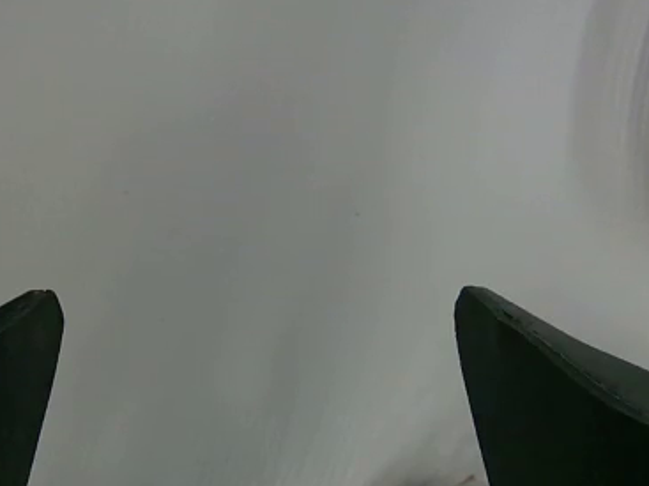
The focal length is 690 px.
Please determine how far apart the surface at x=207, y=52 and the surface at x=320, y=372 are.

Just about 20.4cm.

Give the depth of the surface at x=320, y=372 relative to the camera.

It's roughly 39.0cm from the lens.

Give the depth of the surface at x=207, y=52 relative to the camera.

I'd say 41.9cm.

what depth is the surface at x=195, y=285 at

Looks like 38.8cm.

